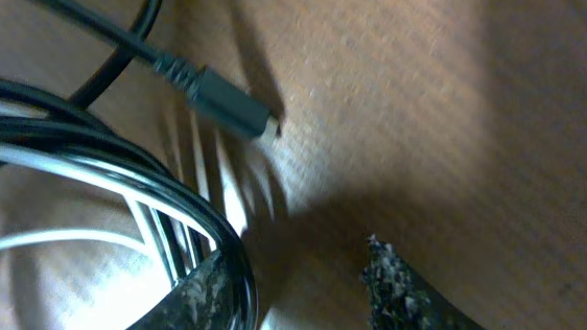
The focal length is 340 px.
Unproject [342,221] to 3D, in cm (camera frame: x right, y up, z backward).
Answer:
(1.4, -1.6, -9.7)

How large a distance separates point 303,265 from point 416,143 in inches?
1.87

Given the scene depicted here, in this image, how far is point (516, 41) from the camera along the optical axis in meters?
0.087

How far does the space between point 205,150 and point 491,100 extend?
0.081 m

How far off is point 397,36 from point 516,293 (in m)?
0.077

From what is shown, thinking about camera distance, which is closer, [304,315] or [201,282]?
[201,282]

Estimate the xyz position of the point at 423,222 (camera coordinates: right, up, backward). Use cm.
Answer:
(3.6, -1.6, -9.4)

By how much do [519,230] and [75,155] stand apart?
0.113 m

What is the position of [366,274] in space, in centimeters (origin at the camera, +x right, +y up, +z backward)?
(2.1, -3.1, -9.6)

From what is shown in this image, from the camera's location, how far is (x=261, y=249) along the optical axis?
0.332ft

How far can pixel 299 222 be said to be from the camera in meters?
0.099

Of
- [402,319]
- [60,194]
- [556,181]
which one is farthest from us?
[60,194]

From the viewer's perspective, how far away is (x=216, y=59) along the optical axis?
3.90 inches

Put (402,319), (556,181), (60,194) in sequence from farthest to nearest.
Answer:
(60,194), (556,181), (402,319)

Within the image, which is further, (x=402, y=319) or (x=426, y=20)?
(x=426, y=20)

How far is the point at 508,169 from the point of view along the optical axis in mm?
90

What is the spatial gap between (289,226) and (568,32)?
0.292ft

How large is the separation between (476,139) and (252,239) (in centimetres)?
6.9

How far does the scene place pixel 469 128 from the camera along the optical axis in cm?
9.0

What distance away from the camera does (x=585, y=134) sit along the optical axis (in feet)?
0.283

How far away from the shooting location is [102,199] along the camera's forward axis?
0.354 feet

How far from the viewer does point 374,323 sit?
0.290ft

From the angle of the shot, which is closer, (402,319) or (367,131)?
(402,319)
